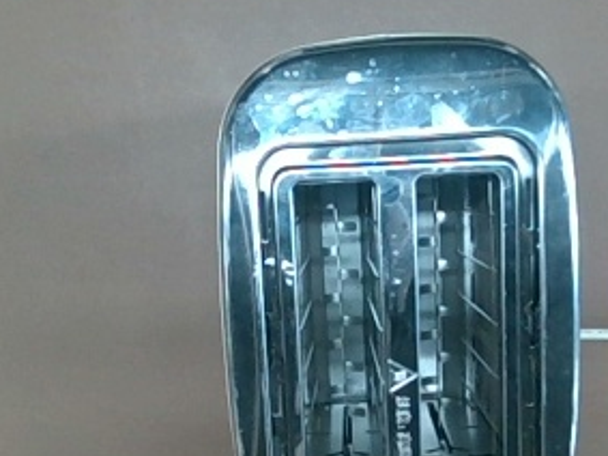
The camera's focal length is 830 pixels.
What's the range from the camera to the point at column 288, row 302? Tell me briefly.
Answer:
It's 36.1 centimeters away.
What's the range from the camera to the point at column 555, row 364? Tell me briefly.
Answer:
It's 36.2 centimeters away.
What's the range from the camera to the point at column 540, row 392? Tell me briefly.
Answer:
It's 36.3 centimeters away.
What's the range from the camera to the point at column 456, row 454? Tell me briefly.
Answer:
It's 36.8 centimeters away.
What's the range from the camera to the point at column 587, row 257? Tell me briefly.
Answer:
It's 53.3 centimeters away.
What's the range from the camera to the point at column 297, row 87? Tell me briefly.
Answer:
It's 35.6 centimeters away.
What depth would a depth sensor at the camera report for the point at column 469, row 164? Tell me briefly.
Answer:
Somewhere near 35.2 centimeters.
